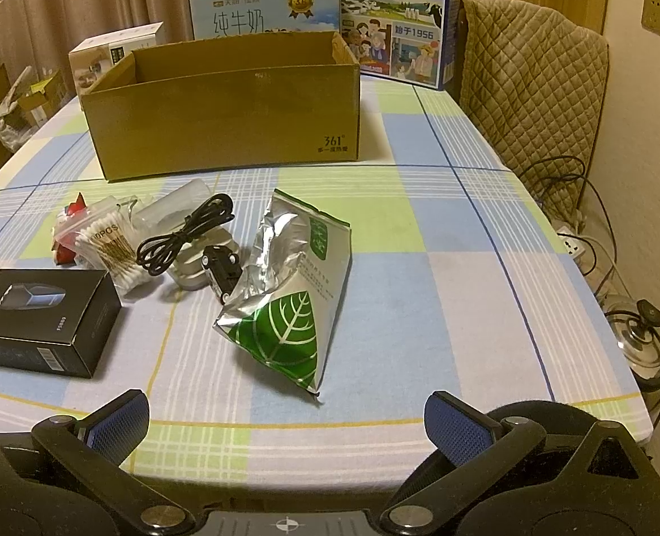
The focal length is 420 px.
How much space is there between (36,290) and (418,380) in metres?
0.305

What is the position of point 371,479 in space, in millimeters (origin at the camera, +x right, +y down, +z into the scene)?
(28, 127, 234)

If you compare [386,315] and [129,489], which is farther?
[386,315]

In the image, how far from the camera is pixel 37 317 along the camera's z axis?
0.262 metres

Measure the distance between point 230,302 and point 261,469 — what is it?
123mm

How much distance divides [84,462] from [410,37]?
0.816 m

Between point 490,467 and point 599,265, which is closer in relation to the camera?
point 490,467

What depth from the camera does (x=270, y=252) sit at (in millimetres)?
337

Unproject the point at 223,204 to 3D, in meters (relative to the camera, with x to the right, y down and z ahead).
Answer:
(-0.089, -0.054, 0.348)

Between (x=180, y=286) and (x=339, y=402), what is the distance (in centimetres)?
17.0

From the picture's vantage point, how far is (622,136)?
2.600 feet

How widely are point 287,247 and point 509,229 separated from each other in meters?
0.250

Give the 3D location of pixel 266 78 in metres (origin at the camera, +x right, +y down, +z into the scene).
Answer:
(-0.065, -0.211, 0.434)

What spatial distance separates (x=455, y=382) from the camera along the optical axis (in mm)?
287

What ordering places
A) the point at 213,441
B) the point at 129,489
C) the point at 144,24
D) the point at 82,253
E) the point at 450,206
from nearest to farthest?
the point at 129,489
the point at 213,441
the point at 82,253
the point at 450,206
the point at 144,24

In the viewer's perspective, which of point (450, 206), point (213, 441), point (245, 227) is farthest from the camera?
point (450, 206)

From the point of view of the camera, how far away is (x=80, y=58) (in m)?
0.628

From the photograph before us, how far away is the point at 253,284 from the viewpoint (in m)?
0.314

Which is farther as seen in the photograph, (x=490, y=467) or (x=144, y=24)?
(x=144, y=24)

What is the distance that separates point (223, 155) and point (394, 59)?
44.6 centimetres

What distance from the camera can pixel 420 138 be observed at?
583 millimetres

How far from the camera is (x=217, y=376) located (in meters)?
0.286

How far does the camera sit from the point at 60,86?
1081mm
